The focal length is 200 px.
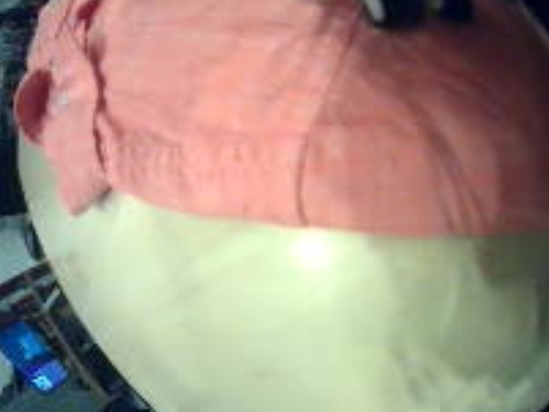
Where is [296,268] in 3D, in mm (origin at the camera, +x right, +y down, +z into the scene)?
(8, 21, 66)

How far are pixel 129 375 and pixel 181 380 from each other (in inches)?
7.82

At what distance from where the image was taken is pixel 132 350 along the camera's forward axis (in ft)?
0.488

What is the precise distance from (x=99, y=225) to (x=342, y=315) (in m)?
0.152

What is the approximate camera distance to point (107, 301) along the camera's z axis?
0.450 feet

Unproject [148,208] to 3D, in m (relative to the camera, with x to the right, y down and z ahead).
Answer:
(-0.058, -0.001, 0.086)

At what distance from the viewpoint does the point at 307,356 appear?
7.1 cm

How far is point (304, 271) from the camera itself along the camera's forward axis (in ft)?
0.213

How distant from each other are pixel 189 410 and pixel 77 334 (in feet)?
3.519

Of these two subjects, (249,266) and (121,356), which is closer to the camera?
(249,266)

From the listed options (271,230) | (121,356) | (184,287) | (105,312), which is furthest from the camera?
(121,356)

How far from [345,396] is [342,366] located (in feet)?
0.080

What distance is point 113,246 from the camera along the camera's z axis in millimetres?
107

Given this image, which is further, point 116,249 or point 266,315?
point 116,249

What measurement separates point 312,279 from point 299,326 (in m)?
0.022

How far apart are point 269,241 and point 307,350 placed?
50 millimetres

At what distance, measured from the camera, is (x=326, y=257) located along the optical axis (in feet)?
0.202

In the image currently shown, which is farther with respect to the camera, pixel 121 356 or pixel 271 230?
pixel 121 356

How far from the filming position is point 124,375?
0.705 ft

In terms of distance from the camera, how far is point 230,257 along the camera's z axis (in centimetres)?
7.4

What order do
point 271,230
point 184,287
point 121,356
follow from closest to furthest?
point 271,230 → point 184,287 → point 121,356

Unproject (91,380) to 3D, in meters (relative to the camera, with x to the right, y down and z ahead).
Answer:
(-0.849, 0.774, 0.476)

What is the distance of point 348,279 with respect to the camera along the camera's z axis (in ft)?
0.197
